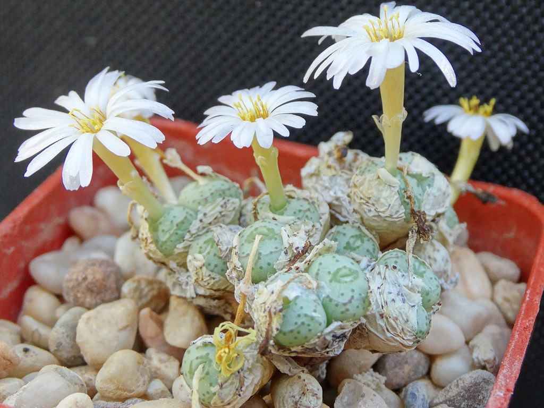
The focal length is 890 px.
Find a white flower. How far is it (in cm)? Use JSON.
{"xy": [90, 127], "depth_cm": 10.5}
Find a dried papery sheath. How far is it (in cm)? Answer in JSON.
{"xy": [399, 303], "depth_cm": 9.5}
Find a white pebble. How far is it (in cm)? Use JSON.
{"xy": [107, 330], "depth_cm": 11.4}
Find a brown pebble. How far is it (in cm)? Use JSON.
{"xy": [92, 282], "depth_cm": 12.2}
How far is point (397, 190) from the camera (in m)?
0.106
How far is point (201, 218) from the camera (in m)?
0.110
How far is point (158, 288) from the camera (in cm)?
12.4
